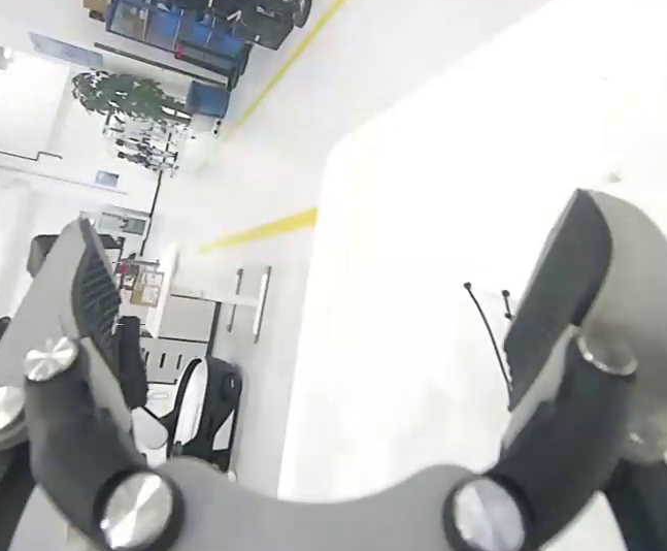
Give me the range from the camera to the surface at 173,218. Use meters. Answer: 6.77 m
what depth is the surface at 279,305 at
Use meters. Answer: 2.87 m
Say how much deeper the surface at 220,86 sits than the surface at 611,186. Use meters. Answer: 5.22 m
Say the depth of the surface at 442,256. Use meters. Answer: 0.47 m
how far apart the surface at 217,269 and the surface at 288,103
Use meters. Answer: 1.82 m
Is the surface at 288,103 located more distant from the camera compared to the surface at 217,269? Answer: No
